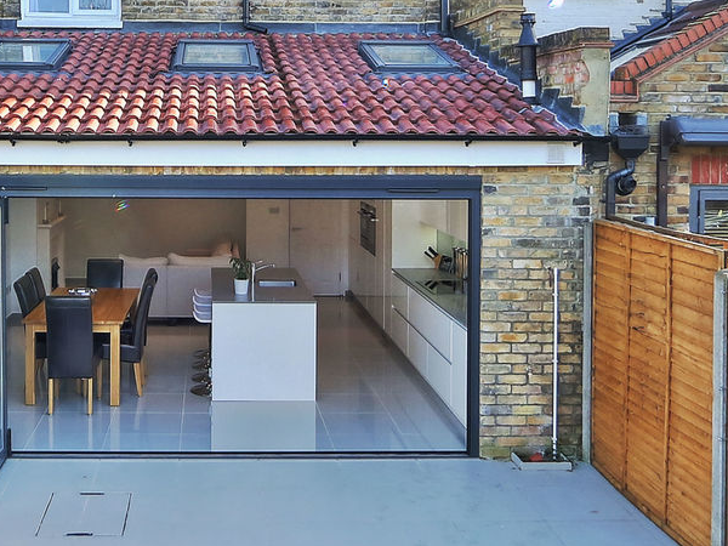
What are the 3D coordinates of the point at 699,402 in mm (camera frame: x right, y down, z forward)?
(2098, 793, 6051)

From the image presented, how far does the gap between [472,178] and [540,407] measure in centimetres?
202

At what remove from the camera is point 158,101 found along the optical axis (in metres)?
7.85

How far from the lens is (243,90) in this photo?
8235 mm

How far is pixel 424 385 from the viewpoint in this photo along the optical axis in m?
10.3

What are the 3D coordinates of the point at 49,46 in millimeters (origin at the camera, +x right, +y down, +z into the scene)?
(-3272, -2356, 9323)

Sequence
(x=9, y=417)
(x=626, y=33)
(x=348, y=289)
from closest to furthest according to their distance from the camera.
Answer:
(x=9, y=417) < (x=626, y=33) < (x=348, y=289)

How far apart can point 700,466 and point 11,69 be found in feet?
22.4

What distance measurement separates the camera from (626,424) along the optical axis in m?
7.22

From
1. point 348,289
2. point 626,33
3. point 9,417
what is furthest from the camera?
point 348,289

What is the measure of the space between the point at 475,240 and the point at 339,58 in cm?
280

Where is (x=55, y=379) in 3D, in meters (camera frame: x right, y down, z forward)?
(-3.10, 1.04, 9.24)

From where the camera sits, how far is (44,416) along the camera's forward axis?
902cm

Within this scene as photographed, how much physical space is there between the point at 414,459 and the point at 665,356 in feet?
8.17

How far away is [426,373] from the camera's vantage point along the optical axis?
10243 millimetres

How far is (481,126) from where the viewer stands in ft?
25.1

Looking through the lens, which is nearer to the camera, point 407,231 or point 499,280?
point 499,280

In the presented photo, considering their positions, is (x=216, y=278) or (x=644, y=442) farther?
(x=216, y=278)

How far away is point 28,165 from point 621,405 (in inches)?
198

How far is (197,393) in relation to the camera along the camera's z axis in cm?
993

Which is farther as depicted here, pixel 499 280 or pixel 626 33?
pixel 626 33

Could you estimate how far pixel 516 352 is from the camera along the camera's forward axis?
7.96 metres

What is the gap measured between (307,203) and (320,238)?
673 mm
